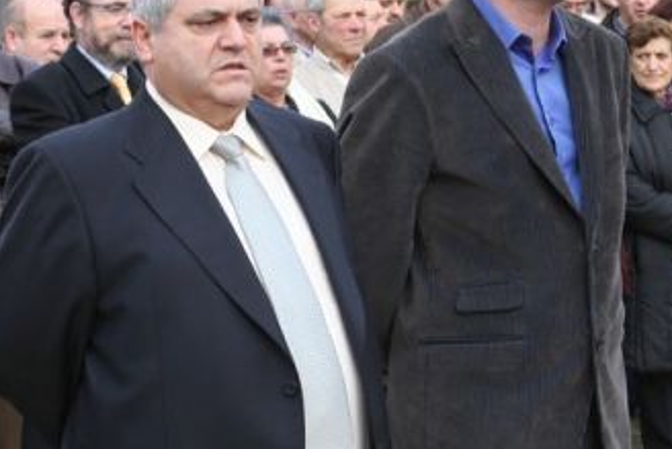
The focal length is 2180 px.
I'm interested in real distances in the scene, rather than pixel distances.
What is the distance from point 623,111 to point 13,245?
61.5 inches

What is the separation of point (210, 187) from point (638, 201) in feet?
17.8

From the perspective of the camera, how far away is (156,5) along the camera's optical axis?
424 centimetres

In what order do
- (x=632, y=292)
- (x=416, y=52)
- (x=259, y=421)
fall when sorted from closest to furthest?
1. (x=259, y=421)
2. (x=416, y=52)
3. (x=632, y=292)

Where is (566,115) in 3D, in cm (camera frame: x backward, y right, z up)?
(-491, 52, 24)

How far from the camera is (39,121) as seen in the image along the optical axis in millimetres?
7178

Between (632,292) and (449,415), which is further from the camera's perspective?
(632,292)

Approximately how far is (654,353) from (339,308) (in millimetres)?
5320

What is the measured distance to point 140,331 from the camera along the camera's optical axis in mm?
4086

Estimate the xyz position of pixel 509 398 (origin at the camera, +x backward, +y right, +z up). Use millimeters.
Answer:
(-4694, 372, -374)

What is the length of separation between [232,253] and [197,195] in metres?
0.14

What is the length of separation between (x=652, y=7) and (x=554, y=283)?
19.9 feet

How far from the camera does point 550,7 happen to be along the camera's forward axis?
16.0 feet

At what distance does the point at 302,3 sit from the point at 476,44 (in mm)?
4973

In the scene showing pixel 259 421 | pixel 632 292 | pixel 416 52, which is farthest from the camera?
pixel 632 292

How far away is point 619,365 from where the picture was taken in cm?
490

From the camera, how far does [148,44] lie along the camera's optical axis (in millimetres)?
4282

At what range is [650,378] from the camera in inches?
378

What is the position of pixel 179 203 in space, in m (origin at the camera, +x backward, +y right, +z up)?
(-4.13, -0.30, 0.04)

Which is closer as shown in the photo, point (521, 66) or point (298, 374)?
point (298, 374)

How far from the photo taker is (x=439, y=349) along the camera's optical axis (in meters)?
4.73

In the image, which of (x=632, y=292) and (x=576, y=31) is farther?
(x=632, y=292)

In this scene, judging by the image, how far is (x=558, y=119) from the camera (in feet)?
16.0
